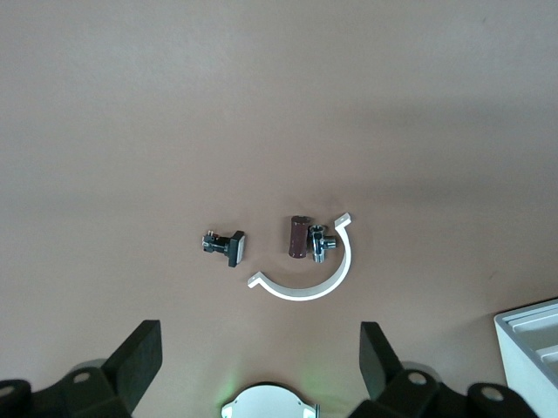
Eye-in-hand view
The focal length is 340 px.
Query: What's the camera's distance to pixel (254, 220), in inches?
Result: 21.0 inches
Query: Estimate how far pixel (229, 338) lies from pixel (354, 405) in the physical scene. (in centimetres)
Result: 29.2 centimetres
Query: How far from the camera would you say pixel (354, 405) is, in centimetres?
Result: 67.3 centimetres
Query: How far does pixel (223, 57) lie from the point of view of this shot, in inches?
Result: 17.7 inches
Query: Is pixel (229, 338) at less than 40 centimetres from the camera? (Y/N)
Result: N
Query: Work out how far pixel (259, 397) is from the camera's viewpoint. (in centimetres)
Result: 64.4 centimetres
